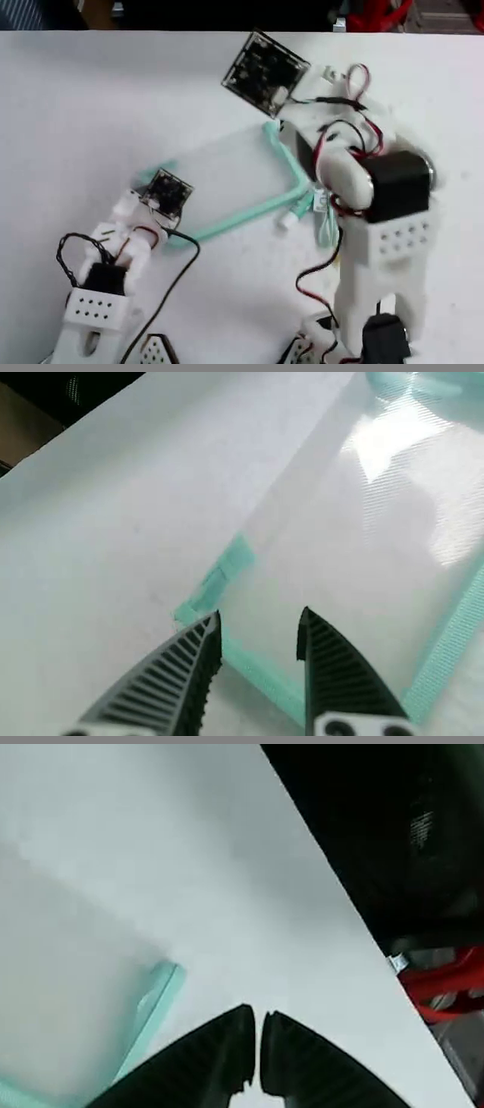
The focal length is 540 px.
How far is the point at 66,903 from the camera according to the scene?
1.209 ft

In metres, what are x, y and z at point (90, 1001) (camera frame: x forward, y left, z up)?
(0.362, 0.098, -0.049)

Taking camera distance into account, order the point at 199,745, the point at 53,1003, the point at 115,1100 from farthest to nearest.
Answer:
the point at 199,745, the point at 53,1003, the point at 115,1100

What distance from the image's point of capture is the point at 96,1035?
35.9 cm

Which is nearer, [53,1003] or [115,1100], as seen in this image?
[115,1100]

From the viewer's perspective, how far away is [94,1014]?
0.36 metres

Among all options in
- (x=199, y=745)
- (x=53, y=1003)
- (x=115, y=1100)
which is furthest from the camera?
(x=199, y=745)

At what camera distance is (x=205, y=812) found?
44.7cm

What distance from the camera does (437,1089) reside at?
0.53 meters

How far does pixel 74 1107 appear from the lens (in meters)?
0.34

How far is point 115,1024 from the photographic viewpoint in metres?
0.37

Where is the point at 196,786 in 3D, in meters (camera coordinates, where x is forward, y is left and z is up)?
(0.448, 0.036, 0.113)

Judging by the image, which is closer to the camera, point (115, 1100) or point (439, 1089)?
point (115, 1100)

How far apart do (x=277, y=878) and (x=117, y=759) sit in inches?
6.27

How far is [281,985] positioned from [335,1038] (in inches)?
2.87

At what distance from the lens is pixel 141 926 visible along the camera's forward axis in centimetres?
39.3

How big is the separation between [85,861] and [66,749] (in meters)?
0.08

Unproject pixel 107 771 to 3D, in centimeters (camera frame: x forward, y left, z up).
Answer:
(40.8, 9.7, 11.3)

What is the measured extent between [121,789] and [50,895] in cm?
10.0

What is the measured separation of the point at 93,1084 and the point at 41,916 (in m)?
0.11

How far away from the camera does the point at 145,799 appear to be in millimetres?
419

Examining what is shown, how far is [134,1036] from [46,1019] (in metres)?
0.06

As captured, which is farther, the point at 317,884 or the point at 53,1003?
the point at 317,884
